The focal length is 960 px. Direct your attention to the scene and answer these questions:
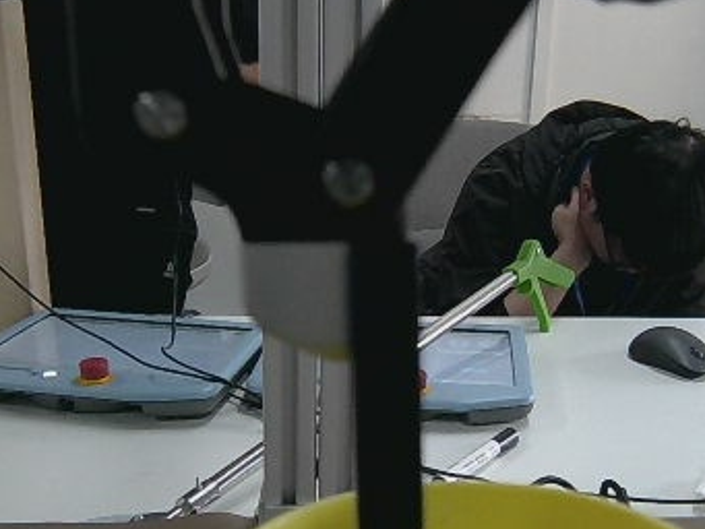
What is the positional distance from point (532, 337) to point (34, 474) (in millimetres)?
631

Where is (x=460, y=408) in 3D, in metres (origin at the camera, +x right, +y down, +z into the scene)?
(0.108, 0.144, 0.954)

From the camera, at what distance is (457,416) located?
96.5cm

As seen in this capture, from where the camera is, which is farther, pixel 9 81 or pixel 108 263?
pixel 108 263

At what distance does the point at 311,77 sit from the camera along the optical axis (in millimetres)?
494

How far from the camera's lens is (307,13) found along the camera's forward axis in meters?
0.485

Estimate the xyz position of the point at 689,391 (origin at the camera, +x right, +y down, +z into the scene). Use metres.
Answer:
(0.380, 0.143, 1.062)

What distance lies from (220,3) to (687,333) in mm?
1107

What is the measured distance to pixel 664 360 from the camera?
1115 mm

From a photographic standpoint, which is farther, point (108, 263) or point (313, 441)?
point (108, 263)

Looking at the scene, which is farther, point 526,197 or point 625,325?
point 526,197

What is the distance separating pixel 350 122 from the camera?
0.368 feet

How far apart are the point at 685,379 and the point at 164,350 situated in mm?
597

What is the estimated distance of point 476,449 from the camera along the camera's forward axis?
896 mm

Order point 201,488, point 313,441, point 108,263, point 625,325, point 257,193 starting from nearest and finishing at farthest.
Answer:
1. point 257,193
2. point 313,441
3. point 201,488
4. point 625,325
5. point 108,263

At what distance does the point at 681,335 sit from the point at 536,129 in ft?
1.897

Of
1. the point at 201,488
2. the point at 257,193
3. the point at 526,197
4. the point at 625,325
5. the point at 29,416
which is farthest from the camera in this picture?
the point at 526,197

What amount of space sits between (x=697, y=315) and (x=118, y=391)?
3.466 feet

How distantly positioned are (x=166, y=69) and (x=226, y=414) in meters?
0.900

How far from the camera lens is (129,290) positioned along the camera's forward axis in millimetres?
1457

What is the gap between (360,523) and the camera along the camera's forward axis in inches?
5.26

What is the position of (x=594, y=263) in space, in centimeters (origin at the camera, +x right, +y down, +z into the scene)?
(39.5, -0.2, 155.8)

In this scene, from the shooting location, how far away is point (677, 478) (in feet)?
2.840
